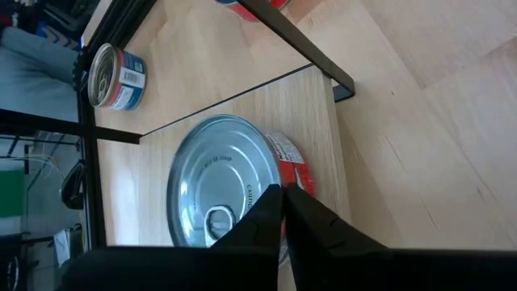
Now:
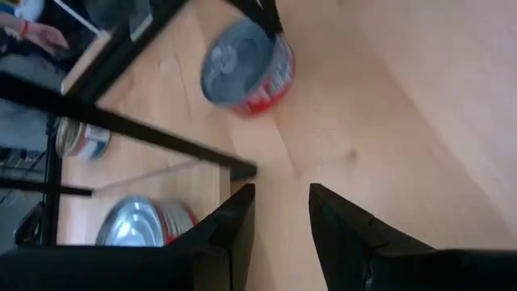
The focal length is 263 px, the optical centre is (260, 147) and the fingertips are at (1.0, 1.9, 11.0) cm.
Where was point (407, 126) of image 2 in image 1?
out of view
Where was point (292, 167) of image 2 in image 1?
[412, 76]
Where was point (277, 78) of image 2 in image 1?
out of view
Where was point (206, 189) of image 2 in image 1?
[304, 107]
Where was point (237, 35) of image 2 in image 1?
out of view
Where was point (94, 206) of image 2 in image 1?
[143, 154]
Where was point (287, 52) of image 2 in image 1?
out of view
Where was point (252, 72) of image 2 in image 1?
out of view
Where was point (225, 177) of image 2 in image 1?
[331, 88]
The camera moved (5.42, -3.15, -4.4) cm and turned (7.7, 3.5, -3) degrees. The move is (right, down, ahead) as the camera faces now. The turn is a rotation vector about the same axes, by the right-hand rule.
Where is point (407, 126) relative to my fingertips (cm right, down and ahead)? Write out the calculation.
In image 1: out of view, so can't triangulate
Depth ~ 16.2 cm
Right of the camera = (x - centre x) * depth / focal length = (407 - 260) * 16.2 / 263 = 9.1 cm
Down from the camera = (y - centre y) * depth / focal length = (126 - 147) * 16.2 / 263 = -1.3 cm
From the fingertips = (right, down, depth) - fingertips = (9.1, -1.3, 16.2) - (1.0, 1.9, 11.0) = (8.1, -3.2, 5.2) cm
Between the fingers? no
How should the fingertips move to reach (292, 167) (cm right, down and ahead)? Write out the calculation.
In image 1: (412, 76)
Lens distortion: small
With the camera's turn undone = (412, 76) rotated by (-7.7, -3.5, 3) degrees = (390, 122)
Disparity in x = 390 - 292 = 98 px
Pixels from centre = 390 - 260 = 130 px
Depth = (focal length * move right - pixels from centre * move ahead) / disparity = (263 * 5.42 - 130 * (-4.4)) / 98 = (1425.46 - (-572)) / 98 = 1997.46 / 98 = 20.4 cm
Right of the camera = (x - centre x) * depth / focal length = (292 - 260) * 20.4 / 263 = 2.5 cm
Down from the camera = (y - centre y) * depth / focal length = (167 - 147) * 20.4 / 263 = 1.6 cm
From the fingertips = (right, down, depth) - fingertips = (2.5, 1.6, 20.4) - (1.0, 1.9, 11.0) = (1.5, -0.3, 9.4) cm
Between the fingers? no
